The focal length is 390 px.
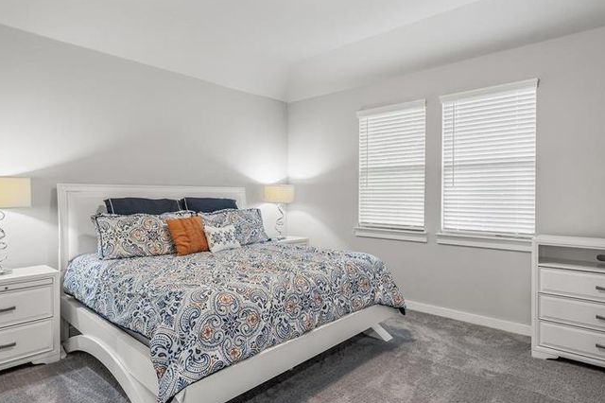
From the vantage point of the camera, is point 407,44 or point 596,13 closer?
point 596,13

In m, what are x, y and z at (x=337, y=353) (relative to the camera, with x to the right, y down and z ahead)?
(0.26, 1.11, 2.87)

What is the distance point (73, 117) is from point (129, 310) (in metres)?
1.99

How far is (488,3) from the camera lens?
3005 mm

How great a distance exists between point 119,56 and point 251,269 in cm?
246

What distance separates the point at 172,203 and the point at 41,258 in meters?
1.12

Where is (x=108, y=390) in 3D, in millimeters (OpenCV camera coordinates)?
(-1162, 1128, 2375)

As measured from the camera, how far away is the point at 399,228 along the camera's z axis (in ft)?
13.2

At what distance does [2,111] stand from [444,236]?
3.82 metres

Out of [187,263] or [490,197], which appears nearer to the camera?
[187,263]

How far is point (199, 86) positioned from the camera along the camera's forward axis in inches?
166

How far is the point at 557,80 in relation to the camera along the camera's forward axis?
9.86 ft

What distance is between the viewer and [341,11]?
329 centimetres

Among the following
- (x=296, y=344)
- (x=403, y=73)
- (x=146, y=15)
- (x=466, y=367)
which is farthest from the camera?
(x=403, y=73)

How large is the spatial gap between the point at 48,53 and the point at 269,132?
246 centimetres

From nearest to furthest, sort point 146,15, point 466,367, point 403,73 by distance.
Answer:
point 466,367, point 146,15, point 403,73

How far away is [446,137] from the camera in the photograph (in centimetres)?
365

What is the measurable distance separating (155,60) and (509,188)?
3.49 metres

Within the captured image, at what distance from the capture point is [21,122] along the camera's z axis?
2999 millimetres

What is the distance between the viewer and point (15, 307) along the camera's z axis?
8.51ft

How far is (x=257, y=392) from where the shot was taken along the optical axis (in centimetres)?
233

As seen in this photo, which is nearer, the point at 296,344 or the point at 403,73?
the point at 296,344

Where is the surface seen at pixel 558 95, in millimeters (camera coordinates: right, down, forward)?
(2035, -847, 3008)
